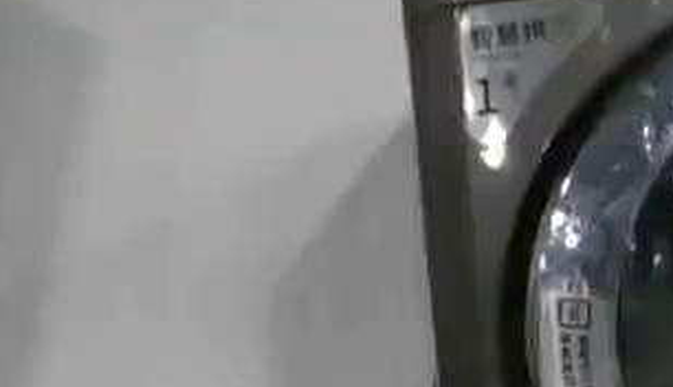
Query: I want to know how far the spot at (447, 311) is from the camera. Report lengths in m.
Result: The depth is 0.64 m.
Query: Say the depth of the spot at (429, 78). Report lengths in m.
Result: 0.67 m or so.
Query: What's the range from the camera to the spot at (251, 234)? Report lengths in m.
Result: Its depth is about 1.48 m.
Query: How far is the spot at (295, 47) from where the picture was taken? Report lengths in m.
Result: 1.54 m or so.
Query: Estimate depth: the spot at (388, 139). Report lengths in m.
Result: Close to 1.47 m.
Query: What's the z-distance of the spot at (174, 317) from the camera? Report lengths in m.
Result: Somewhere near 1.47 m.
Query: please estimate depth for the spot at (583, 172)
Report lengths in m.
Result: 0.58 m or so.
